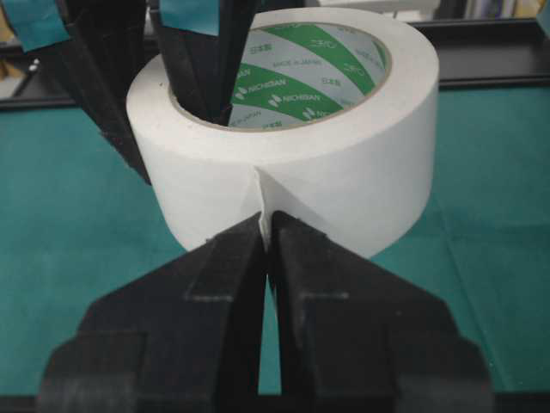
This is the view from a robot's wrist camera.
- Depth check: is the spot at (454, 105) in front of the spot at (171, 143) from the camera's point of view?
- no
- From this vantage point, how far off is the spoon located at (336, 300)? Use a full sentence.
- This image doesn't seem to have a spoon in it.
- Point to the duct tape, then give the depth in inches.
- (293, 164), 6in
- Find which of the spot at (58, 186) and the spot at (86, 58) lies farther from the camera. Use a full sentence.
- Comparing how far the spot at (58, 186) and the spot at (86, 58) are from the camera, the farther is the spot at (58, 186).
